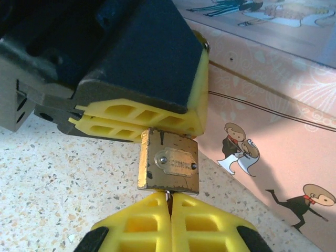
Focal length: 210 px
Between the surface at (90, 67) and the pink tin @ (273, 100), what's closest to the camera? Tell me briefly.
That's the surface at (90, 67).
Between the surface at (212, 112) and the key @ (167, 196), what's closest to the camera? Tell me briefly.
That's the key @ (167, 196).
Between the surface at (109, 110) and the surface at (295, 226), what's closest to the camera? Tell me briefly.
That's the surface at (109, 110).
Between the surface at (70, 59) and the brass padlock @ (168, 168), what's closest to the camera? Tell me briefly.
That's the surface at (70, 59).
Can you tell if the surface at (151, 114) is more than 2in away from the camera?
yes
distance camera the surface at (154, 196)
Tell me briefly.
The camera is 3.4in from the surface at (154, 196).
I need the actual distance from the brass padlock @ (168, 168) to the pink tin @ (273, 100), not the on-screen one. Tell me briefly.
Looks like 2.3in.
